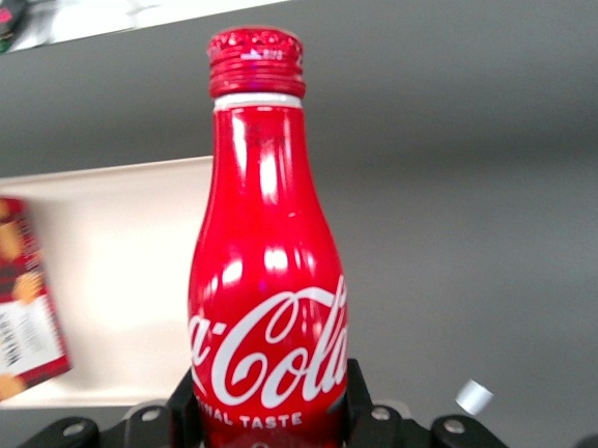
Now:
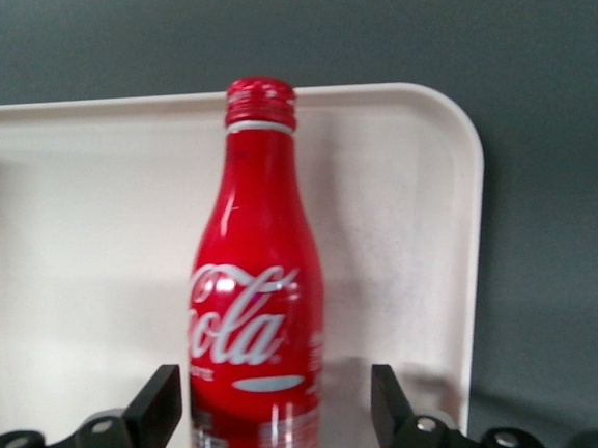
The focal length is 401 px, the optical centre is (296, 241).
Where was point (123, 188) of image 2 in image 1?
[128, 205]
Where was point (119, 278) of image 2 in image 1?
[133, 248]
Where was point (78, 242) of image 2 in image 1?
[108, 234]
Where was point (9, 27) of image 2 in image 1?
[48, 129]
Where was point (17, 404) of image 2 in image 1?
[87, 319]
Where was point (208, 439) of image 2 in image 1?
moved
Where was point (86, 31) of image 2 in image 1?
[94, 130]
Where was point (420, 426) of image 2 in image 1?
on the gripper
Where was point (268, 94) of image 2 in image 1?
moved
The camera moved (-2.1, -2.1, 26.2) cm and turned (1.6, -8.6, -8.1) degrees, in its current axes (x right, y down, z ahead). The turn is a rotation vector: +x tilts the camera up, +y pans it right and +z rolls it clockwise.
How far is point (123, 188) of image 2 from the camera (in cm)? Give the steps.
Match in image 1: (128, 205)
Lens distortion: small
With the camera's turn undone = (128, 205) rotated by (-1.6, 8.6, 8.1) degrees = (201, 200)
Parallax in x = 201 − 123 = 78 px
Pixels from centre = 201 − 296 = -95 px
Depth = (focal length × move right − pixels from centre × move ahead) / parallax = (401 × (-2.1) − (-95) × 26.2) / 78 = (-842.1 − (-2489)) / 78 = 1646.9 / 78 = 21.1 cm
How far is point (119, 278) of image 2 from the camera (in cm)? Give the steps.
Match in image 1: (133, 248)
Lens distortion: small
With the camera's turn undone = (133, 248) rotated by (-1.6, 8.6, 8.1) degrees = (199, 241)
Parallax in x = 199 − 119 = 80 px
Pixels from centre = 199 − 296 = -97 px
Depth = (focal length × move right − pixels from centre × move ahead) / parallax = (401 × (-2.1) − (-97) × 26.2) / 80 = (-842.1 − (-2541.4)) / 80 = 1699.3 / 80 = 21.2 cm
